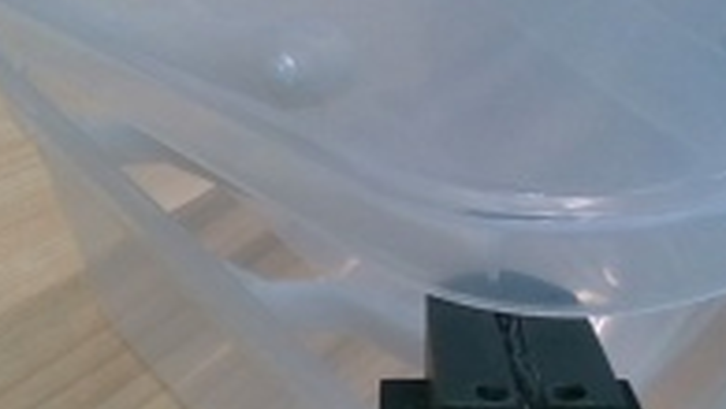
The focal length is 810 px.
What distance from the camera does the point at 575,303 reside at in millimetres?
102

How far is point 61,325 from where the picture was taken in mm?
259

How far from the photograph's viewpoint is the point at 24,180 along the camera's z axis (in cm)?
29.8

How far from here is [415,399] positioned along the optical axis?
0.300 feet

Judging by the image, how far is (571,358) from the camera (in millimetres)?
88
